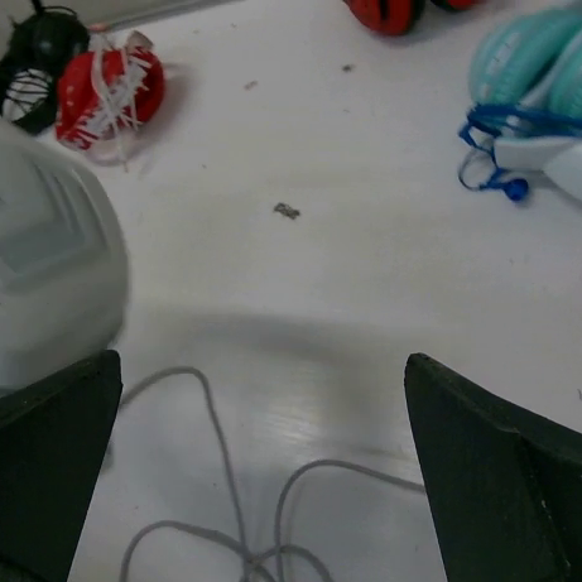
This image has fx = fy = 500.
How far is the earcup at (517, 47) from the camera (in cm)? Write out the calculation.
Physical size: about 4.6 cm
Endpoints: (498, 29), (544, 73)
Size in the image = sqrt((544 - 498)^2 + (73 - 29)^2) = 64 px
Distance from the camera = focal length * physical size / size in the image = 500 * 4.6 / 64 = 35.9 cm
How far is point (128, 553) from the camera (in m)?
0.386
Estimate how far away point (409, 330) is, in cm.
36.4
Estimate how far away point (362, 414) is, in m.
0.354
